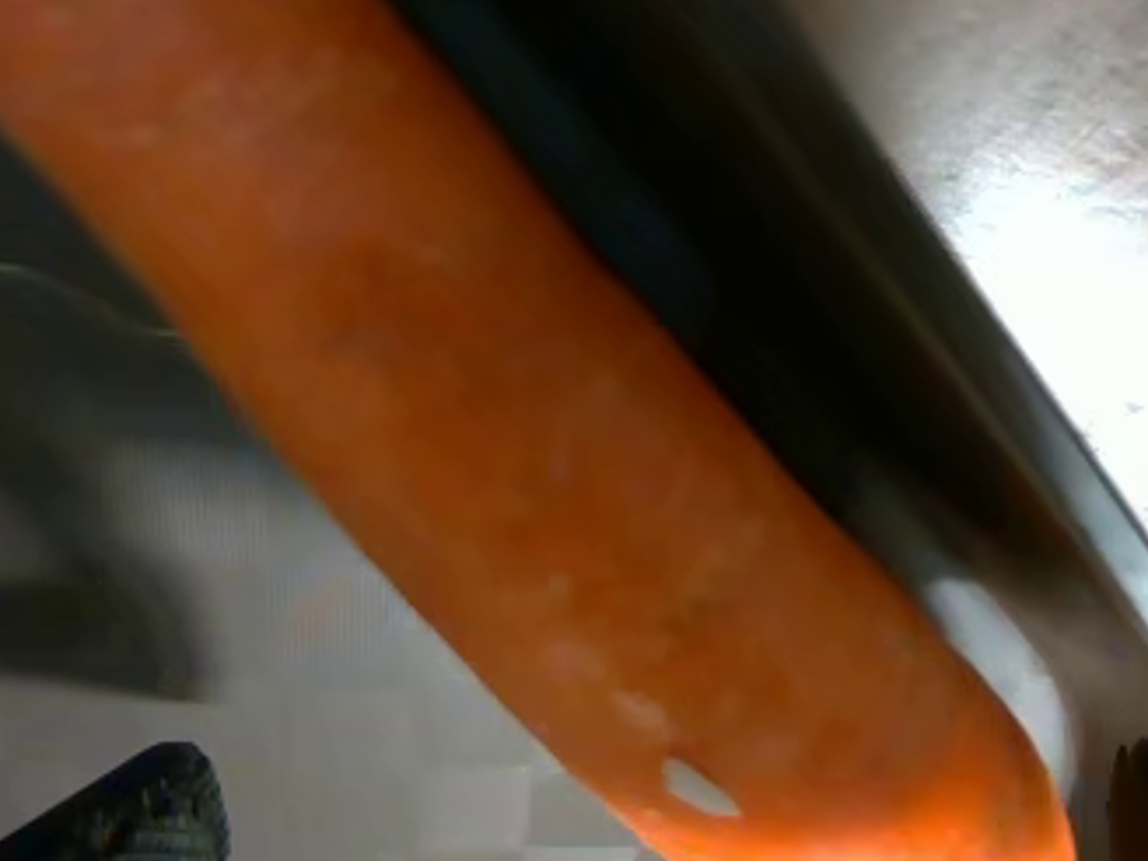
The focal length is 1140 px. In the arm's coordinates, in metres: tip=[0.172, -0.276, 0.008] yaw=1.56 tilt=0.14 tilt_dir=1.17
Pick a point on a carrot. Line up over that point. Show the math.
Carrot: pixel (152, 12)
Going straight down, the gripper lands at: (660, 799)
Gap right in the image ≈ -0.030 m
Gap up in the image ≈ 0.064 m
Image right, in the arm's axes = (cos(yaw), sin(yaw)) = (cos(1.56), sin(1.56)) = (0.011, 1.000)
Image up, in the arm's axes = (-sin(yaw), cos(yaw)) = (-1.000, 0.011)
Move = gap right × image right + gap up × image up = -0.030 × (0.011, 1.000) + 0.064 × (-1.000, 0.011) = (-0.064, -0.029) m
Target = tip + move = (0.172, -0.276) + (-0.064, -0.029) = (0.108, -0.305) m
Length of the move = √((-0.064)² + (-0.029)²) = 0.070 m
Lined up to begin with (within 0.02 m)? 0.070 ≥ 0.02, so no
